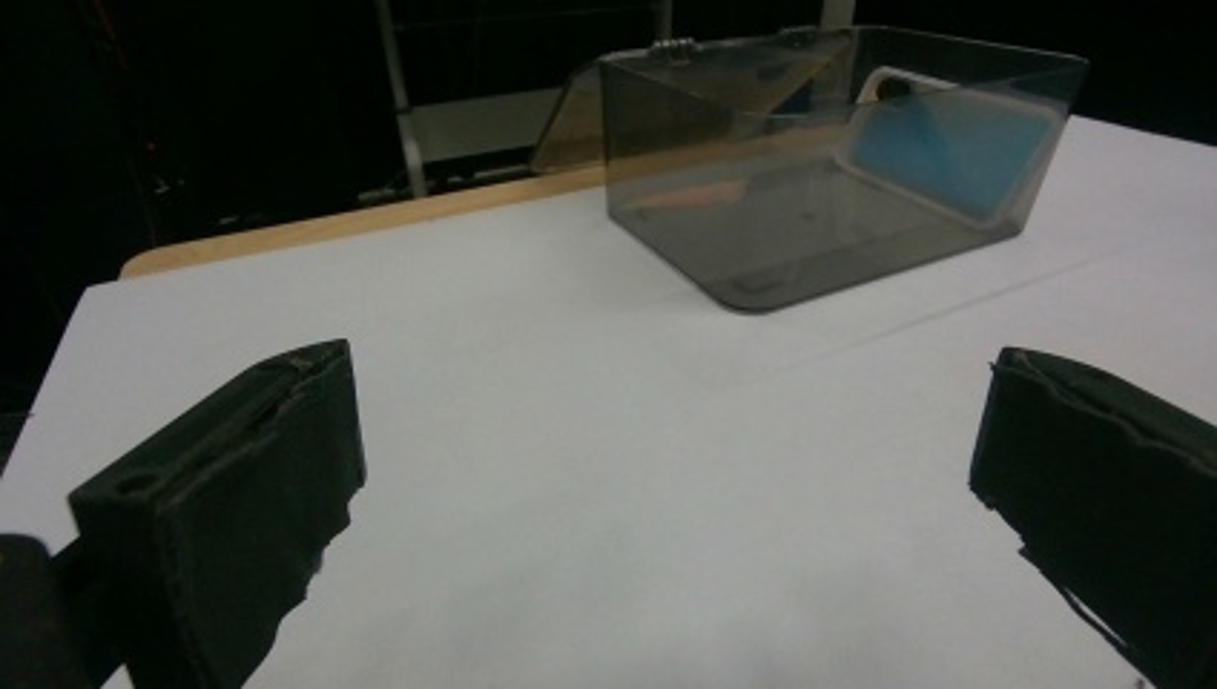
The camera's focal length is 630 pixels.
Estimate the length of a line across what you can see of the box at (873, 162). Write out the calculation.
Actual size: about 25.9 cm
Edge pixels: (606, 186), (1055, 146)
Size in the image = sqrt((1055 - 606)^2 + (186 - 146)^2) = 451 px
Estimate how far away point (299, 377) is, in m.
0.078
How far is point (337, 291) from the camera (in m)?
0.350
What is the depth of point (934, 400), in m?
0.260
